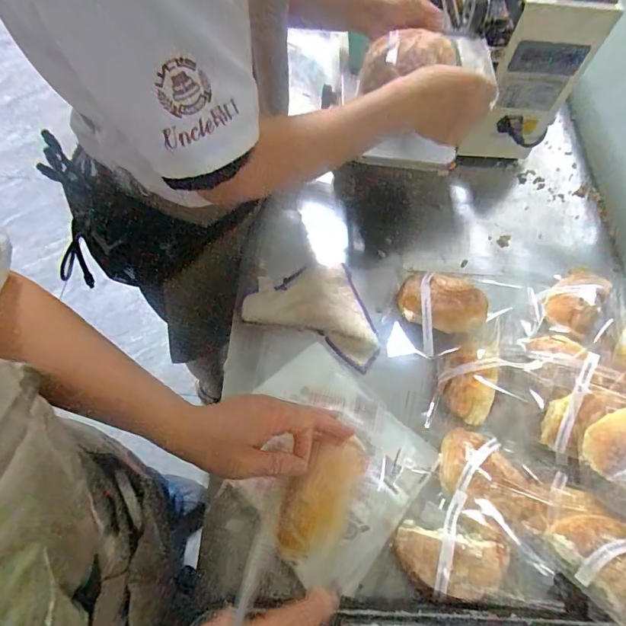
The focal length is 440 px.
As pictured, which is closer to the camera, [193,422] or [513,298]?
[193,422]

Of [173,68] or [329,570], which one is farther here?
[329,570]

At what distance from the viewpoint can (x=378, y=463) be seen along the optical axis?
0.499m

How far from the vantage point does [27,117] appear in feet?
5.654

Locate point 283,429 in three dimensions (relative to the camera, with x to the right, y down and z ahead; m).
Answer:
(-0.024, 0.095, 0.364)

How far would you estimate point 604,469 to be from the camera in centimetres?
46.0

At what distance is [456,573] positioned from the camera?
437 millimetres

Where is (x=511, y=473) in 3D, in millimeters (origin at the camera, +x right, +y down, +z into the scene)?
(221, 178, 493)

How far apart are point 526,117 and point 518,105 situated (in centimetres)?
3.0

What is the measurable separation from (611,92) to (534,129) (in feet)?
0.430

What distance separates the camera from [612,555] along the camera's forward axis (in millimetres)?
409

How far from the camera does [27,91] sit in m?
1.742

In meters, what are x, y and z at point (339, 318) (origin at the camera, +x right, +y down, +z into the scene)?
(0.035, 0.008, 0.596)

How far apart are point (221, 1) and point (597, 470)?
1.839ft

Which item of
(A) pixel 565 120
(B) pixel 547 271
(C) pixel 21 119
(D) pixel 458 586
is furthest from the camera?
(C) pixel 21 119

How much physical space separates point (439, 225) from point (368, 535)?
0.476 meters

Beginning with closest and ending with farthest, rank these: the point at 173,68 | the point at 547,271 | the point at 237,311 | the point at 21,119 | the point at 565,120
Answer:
the point at 173,68
the point at 237,311
the point at 547,271
the point at 565,120
the point at 21,119

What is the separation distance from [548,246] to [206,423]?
2.015ft

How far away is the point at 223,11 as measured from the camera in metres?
0.336

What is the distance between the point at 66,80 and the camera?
1.268 feet

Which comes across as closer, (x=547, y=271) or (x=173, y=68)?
(x=173, y=68)

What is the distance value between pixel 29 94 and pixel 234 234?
172.3cm

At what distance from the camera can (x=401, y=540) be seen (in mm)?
471
